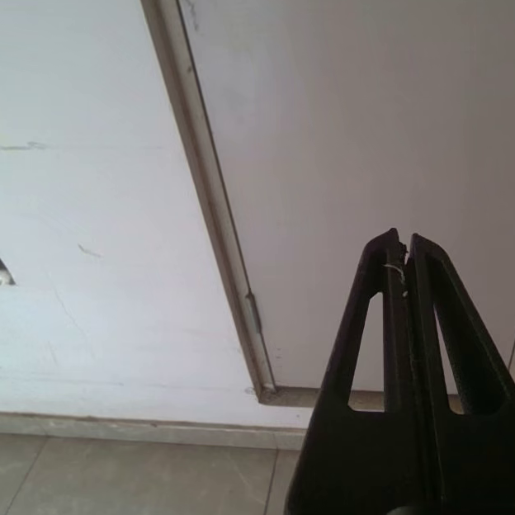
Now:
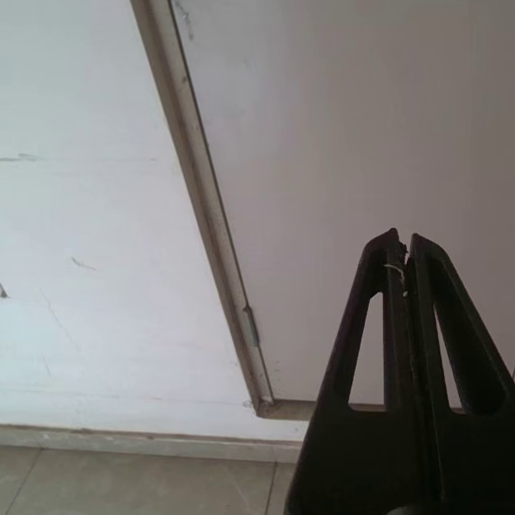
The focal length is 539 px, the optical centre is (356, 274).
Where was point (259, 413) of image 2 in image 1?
[261, 400]
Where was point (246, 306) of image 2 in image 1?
[248, 293]
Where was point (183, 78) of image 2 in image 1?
[188, 68]
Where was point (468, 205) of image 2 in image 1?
[465, 193]
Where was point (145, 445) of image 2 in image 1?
[149, 432]
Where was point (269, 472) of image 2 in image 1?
[271, 458]
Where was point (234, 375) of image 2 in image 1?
[237, 361]
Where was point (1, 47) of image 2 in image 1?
[12, 37]
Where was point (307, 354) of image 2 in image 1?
[308, 341]
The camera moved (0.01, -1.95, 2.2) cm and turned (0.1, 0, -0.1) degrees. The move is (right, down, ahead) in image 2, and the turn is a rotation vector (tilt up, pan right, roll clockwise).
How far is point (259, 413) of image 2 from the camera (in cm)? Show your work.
Match in image 1: (261, 400)
Lens distortion: small
Corrected for the turn = (261, 400) rotated by (-0.1, 0, 0.1) degrees = (261, 401)
Parallax in y = 401 - 413 = -12 px
Pixels from centre = 401 - 274 = 127 px
Depth = (focal length · move down - pixels from centre · move ahead) / parallax = (539 · (-1.95) - 127 · 2.2) / (-12) = (-1051.05 - 279.4) / (-12) = -1330.45 / (-12) = 110.9 cm
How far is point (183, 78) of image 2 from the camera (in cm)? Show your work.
Match in image 1: (188, 68)
Lens distortion: small
Corrected for the turn = (188, 68) rotated by (-0.1, 0, 0.1) degrees = (188, 69)
Parallax in y = 69 - 78 = -9 px, too small to triangulate
Depth by eye ≈ 66.1 cm
